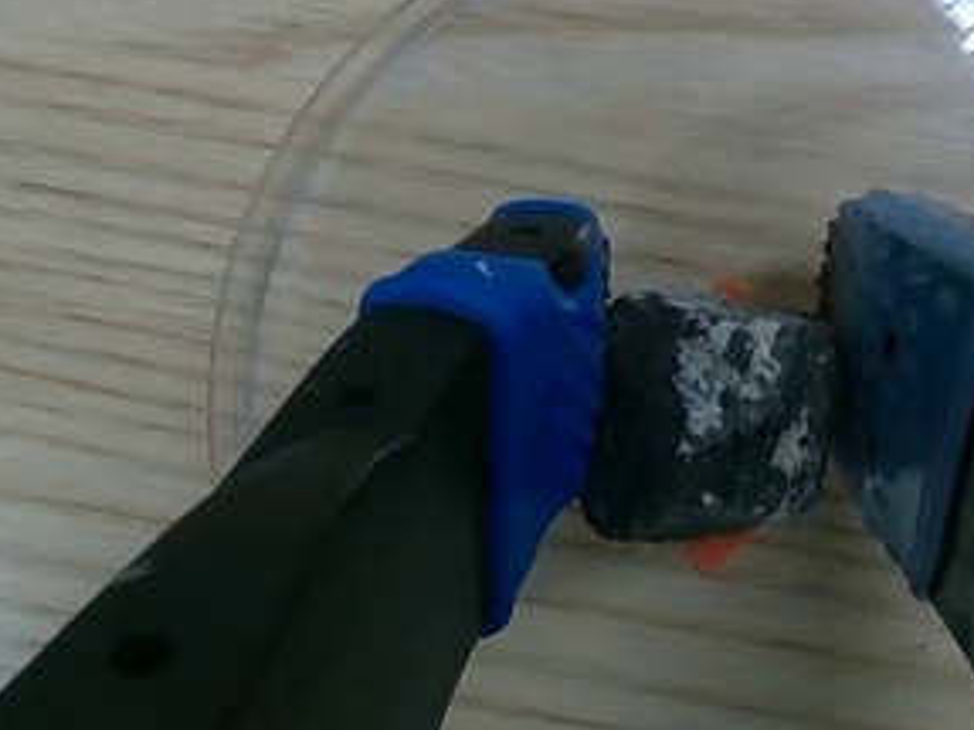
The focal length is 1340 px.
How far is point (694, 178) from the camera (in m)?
0.128
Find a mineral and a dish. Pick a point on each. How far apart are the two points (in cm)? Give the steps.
Mineral: pixel (700, 419), depth: about 12.9 cm
Dish: pixel (327, 161), depth: about 13.1 cm
Offset across the image: about 4.4 cm
Depth offset = 13.1 - 12.9 = 0.2 cm
Straight-line distance = sqrt(offset across the image^2 + depth offset^2) = sqrt(4.4^2 + 0.2^2) = 4.4 cm
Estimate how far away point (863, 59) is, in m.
0.127
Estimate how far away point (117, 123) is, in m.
0.133
